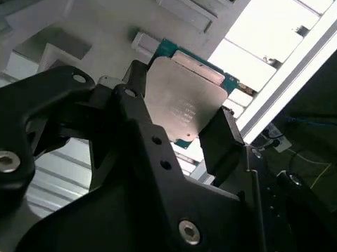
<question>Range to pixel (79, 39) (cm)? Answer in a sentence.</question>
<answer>The distance between the lens and pixel (79, 39) is 27.2 cm.</answer>
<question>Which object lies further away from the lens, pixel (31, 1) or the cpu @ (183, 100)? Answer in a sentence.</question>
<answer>Between pixel (31, 1) and the cpu @ (183, 100), the object deeper in the scene is pixel (31, 1).</answer>
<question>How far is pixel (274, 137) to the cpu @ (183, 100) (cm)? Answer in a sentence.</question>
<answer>A string stretched from pixel (274, 137) to the cpu @ (183, 100) would measure 126.4 cm.</answer>
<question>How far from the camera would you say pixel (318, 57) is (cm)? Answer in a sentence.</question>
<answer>The z-distance from the camera to pixel (318, 57) is 28.4 cm.</answer>
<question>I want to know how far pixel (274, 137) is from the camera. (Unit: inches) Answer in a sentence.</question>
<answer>Pixel (274, 137) appears at a camera distance of 51.6 in.</answer>
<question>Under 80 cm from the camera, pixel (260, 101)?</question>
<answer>Yes</answer>
